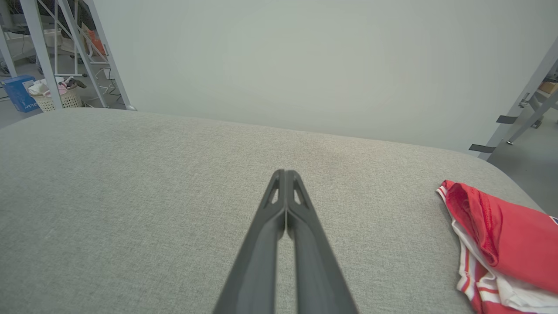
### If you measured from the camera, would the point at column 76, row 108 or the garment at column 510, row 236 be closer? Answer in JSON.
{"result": "garment at column 510, row 236"}

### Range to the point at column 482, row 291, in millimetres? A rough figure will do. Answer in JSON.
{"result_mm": 188}

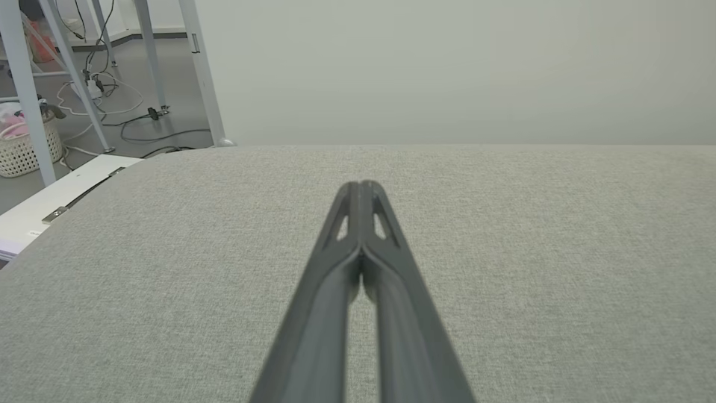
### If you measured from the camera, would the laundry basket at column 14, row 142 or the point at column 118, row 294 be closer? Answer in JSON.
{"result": "point at column 118, row 294"}

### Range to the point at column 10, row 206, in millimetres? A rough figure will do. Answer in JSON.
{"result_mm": 1029}

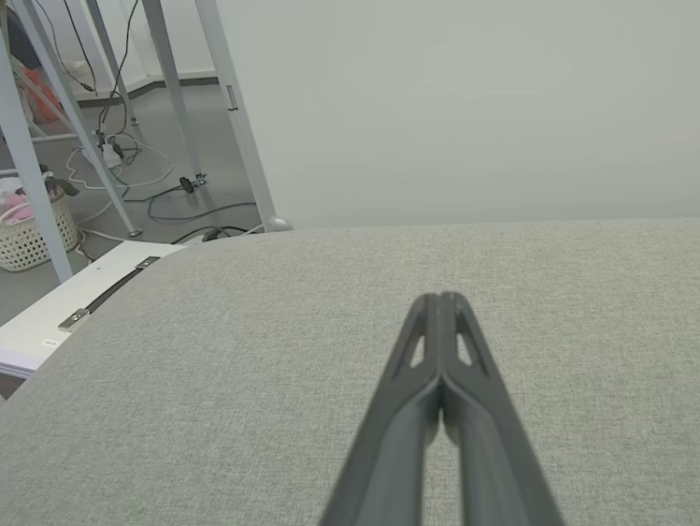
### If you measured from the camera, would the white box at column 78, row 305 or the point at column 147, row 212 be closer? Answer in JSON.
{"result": "white box at column 78, row 305"}

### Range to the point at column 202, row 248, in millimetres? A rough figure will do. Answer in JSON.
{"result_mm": 533}

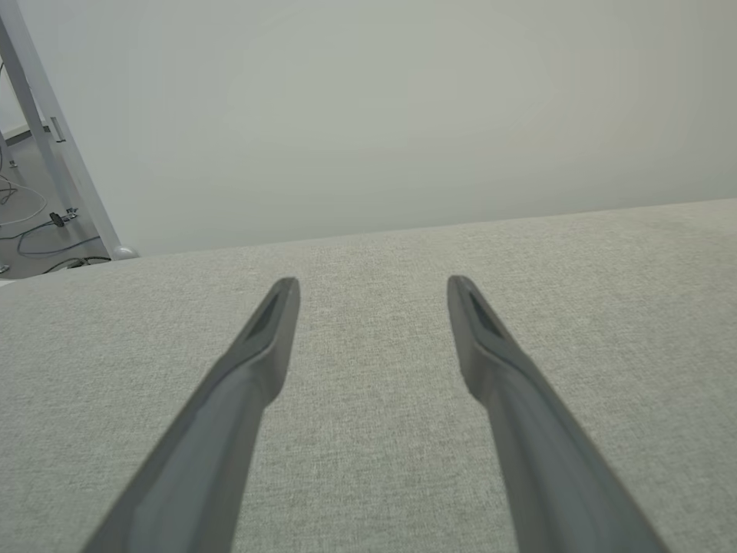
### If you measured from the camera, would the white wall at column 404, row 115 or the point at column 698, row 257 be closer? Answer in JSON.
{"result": "point at column 698, row 257"}

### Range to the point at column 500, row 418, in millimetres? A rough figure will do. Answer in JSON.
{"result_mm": 75}

